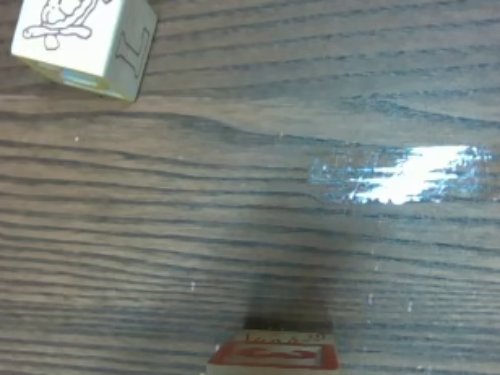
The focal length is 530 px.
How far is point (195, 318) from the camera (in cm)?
17.9
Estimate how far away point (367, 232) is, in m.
0.174
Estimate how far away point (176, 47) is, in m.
0.180
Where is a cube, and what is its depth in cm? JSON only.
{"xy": [85, 30], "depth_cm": 15.2}
